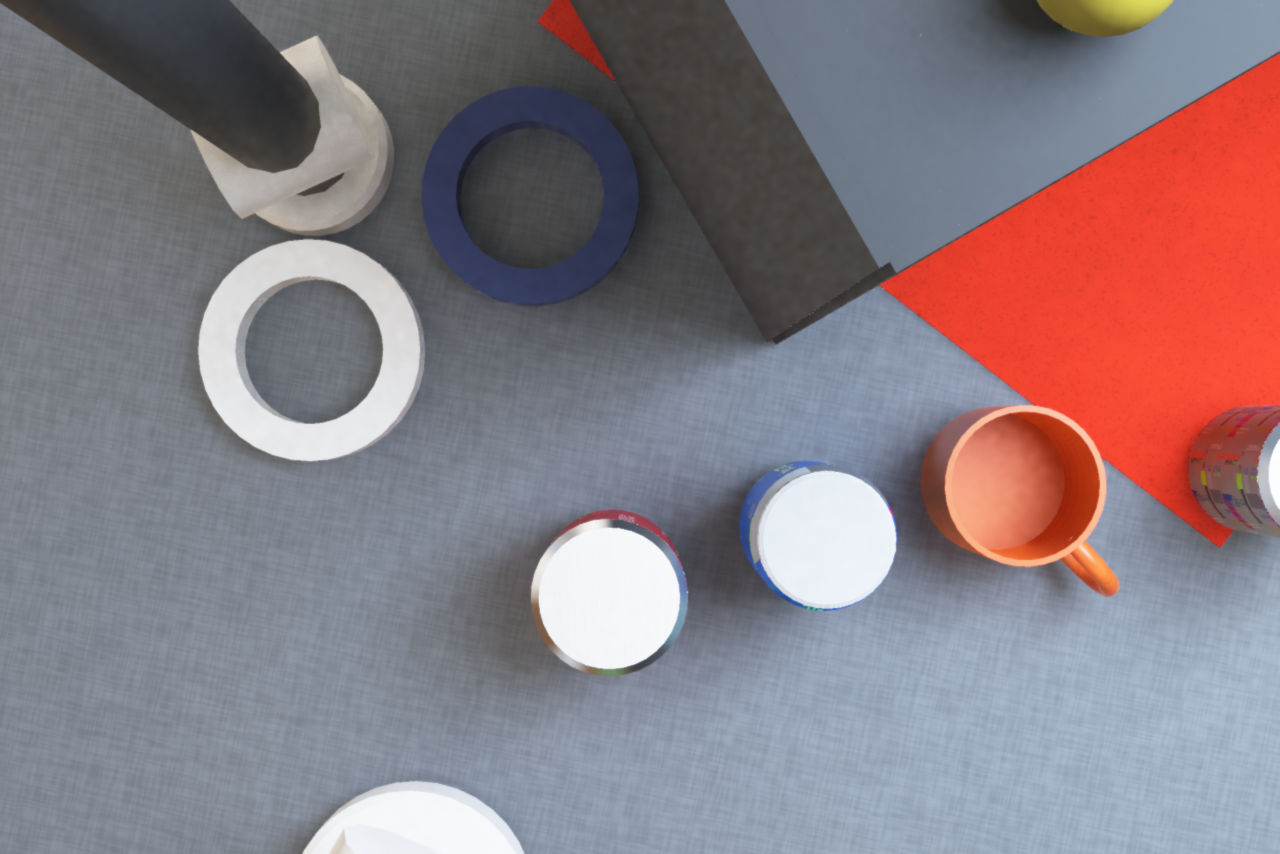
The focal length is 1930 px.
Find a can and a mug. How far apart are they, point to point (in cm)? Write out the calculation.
Can: at (610, 593), depth ≈ 90.6 cm
Mug: at (1019, 489), depth ≈ 101.2 cm
Difference in the image plane ≈ 21.7 cm
Depth difference = 101.2 - 90.6 = 10.6 cm
Distance = √(difference in the image plane² + depth difference²) = √(21.7² + 10.6²) = 24.2 cm
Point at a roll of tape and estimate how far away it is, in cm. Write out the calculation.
Position in the image: (236, 321)
Edges: (232, 272), (390, 430)
Size in the image = √((390 - 232)² + (430 - 272)²) = 223 px
True size ≈ 11.5 cm
Distance = focal length × true size / size in the image = 1930 × 11.5 / 223 = 99.5 cm
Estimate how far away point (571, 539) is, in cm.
90.6
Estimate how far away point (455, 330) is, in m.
1.016
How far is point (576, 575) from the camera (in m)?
0.906
